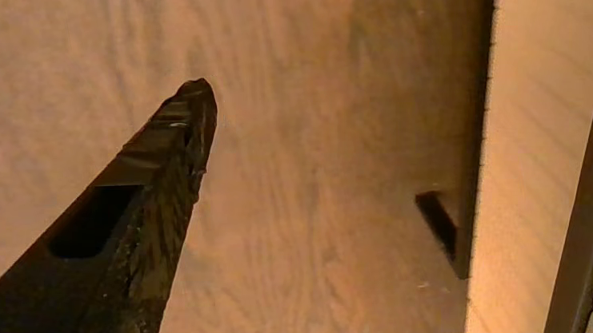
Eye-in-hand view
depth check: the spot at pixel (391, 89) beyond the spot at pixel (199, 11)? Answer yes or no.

Yes.

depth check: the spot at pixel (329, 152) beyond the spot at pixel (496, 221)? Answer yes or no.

Yes.

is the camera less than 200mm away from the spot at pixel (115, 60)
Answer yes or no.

No.

